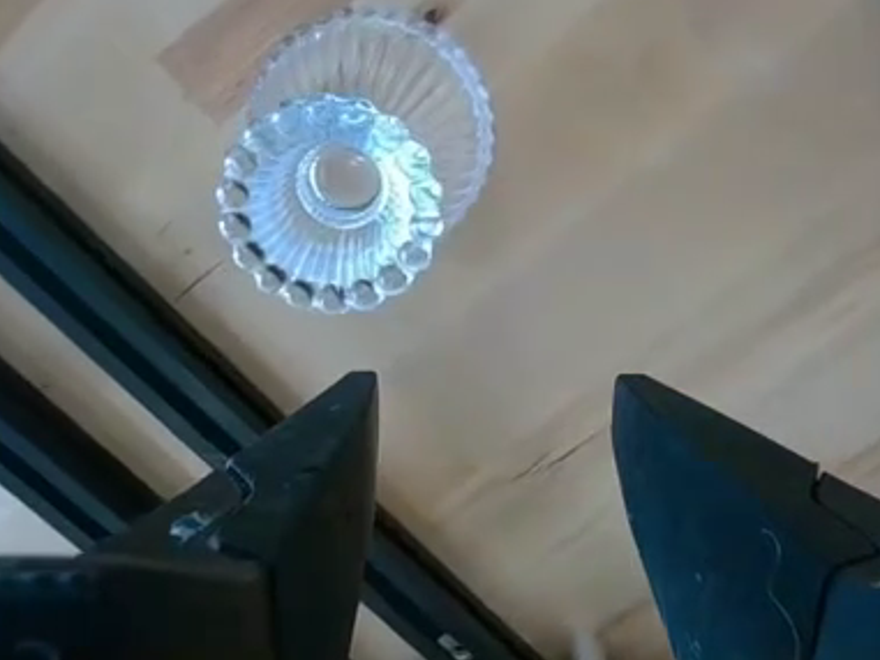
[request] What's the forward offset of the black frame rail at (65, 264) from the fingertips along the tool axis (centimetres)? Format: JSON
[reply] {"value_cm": 10.7}
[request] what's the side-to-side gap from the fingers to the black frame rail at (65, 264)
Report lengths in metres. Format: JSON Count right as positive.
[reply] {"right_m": -0.116}
